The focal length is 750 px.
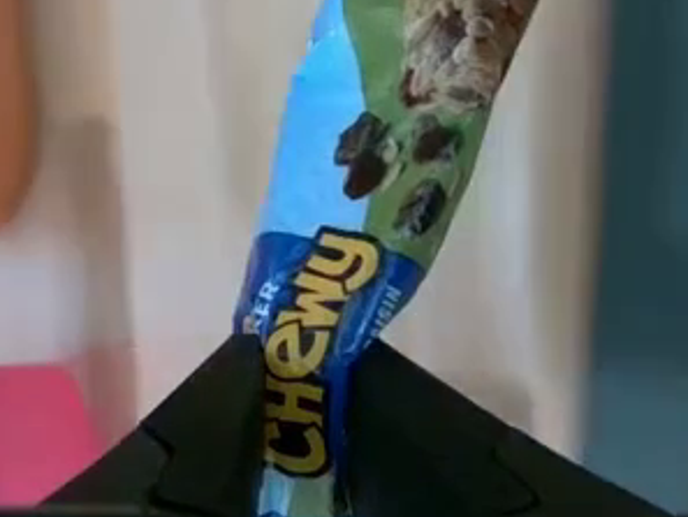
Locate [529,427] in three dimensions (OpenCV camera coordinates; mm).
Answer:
(44, 41, 193)

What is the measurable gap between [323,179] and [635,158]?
99mm

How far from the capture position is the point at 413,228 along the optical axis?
0.323 ft

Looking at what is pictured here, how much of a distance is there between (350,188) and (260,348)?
2.4 cm

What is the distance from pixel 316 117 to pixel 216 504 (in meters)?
0.06

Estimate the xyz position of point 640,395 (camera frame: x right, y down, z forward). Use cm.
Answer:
(6.5, 3.0, 17.9)

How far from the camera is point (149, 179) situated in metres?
0.25

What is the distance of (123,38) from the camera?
9.90 inches

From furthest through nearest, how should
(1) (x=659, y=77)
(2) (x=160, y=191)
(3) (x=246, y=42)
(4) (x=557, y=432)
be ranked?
(2) (x=160, y=191) > (3) (x=246, y=42) > (4) (x=557, y=432) > (1) (x=659, y=77)

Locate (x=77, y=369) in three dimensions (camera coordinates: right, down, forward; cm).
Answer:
(-10.4, 4.3, 28.2)

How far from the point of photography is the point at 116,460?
66 mm

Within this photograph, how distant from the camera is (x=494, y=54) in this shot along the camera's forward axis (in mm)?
99

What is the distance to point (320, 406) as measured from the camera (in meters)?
0.10

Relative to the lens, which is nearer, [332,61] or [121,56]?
[332,61]

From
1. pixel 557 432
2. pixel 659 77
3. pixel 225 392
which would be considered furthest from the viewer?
pixel 557 432

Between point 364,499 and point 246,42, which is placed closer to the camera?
point 364,499

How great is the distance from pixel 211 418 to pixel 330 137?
0.04 meters

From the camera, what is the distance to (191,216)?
244mm

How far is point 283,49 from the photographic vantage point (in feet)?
0.71

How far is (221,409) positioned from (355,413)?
2.0 cm

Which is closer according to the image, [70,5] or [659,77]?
[659,77]

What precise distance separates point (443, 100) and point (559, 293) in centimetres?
9.8

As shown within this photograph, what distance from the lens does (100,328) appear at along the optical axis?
272 mm
